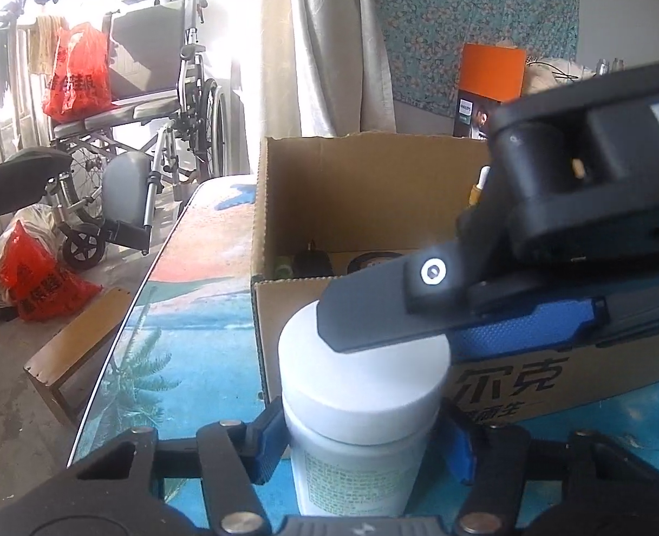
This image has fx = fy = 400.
The spot at (162, 58) is how far from the camera?
[A] 682mm [B] 329mm [C] 1414mm [D] 159mm
Answer: [C] 1414mm
The spot at (482, 26) is how far from the camera?
[A] 2463mm [B] 1223mm [C] 1736mm [D] 862mm
Answer: [C] 1736mm
Compute the depth of the spot at (193, 202) in camera coordinates.
[A] 506mm [B] 322mm
Answer: [A] 506mm
Now determine: the spot at (393, 195) or the spot at (104, 258), which is farther from the camera?
[A] the spot at (393, 195) [B] the spot at (104, 258)
Answer: [B] the spot at (104, 258)
